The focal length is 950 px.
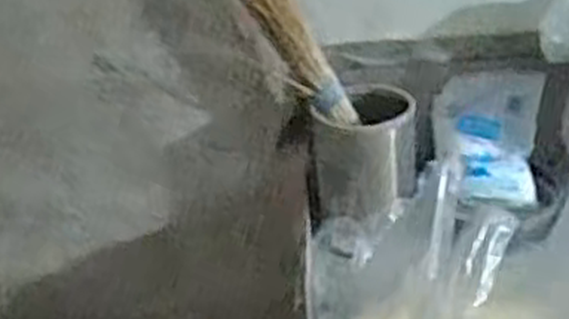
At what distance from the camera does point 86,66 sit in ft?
3.180

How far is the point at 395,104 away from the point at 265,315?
1.263 ft

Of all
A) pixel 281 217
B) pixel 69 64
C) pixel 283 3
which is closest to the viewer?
pixel 283 3

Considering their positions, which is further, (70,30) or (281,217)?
(281,217)

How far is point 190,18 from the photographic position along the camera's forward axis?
92.4cm

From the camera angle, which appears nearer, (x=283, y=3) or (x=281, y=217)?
(x=283, y=3)

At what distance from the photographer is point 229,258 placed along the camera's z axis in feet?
3.694

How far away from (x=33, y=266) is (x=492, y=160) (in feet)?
1.708

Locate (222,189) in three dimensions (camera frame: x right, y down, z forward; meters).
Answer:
(-0.069, 0.033, 1.053)

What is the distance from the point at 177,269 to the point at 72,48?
306 millimetres

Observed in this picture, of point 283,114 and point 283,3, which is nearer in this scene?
point 283,3

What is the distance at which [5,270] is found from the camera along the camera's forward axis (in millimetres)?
1066

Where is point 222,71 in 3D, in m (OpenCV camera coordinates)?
(-0.063, -0.088, 0.951)

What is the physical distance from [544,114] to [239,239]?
0.377 metres

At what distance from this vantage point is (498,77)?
0.943 m

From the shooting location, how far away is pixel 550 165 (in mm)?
952

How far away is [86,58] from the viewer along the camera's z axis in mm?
963

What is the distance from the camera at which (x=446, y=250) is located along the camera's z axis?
646 mm

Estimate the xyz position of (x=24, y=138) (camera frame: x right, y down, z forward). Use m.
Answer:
(-0.279, -0.022, 1.011)

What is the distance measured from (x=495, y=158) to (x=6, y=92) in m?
0.506

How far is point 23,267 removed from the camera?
3.511ft

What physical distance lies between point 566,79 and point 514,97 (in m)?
0.052

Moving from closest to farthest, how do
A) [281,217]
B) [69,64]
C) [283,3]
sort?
1. [283,3]
2. [69,64]
3. [281,217]
